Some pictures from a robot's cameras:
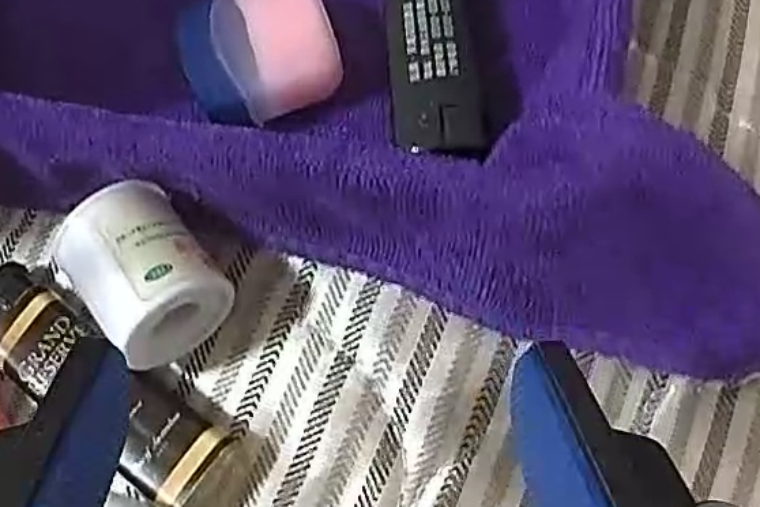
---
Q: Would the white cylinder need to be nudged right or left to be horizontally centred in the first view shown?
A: Right
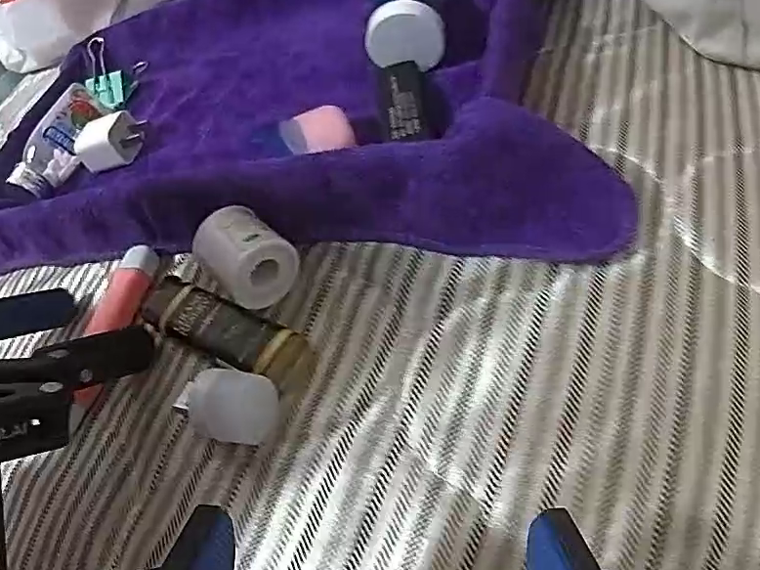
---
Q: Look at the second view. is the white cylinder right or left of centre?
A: Left
